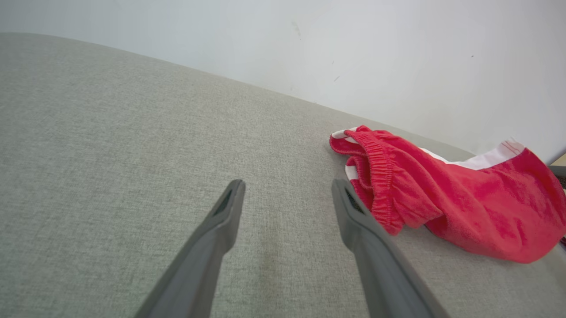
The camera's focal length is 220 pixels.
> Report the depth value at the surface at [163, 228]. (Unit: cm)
13.1 centimetres
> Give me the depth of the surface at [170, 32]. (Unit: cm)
51.2 centimetres
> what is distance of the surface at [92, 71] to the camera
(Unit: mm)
236 millimetres
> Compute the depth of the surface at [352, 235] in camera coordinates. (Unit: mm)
76 millimetres
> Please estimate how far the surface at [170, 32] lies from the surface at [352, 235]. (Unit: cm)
60.9 centimetres
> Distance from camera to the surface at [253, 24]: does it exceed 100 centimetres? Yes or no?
No
